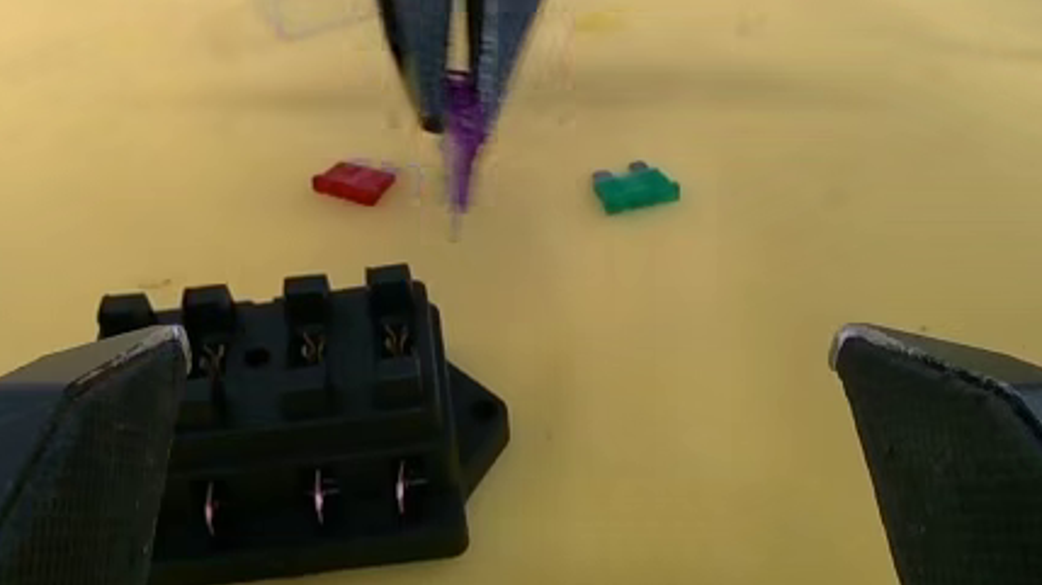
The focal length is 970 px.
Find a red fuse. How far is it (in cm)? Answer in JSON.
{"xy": [353, 185], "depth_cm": 24.2}
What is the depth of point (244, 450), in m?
0.154
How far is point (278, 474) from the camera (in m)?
0.156
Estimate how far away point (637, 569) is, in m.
0.151
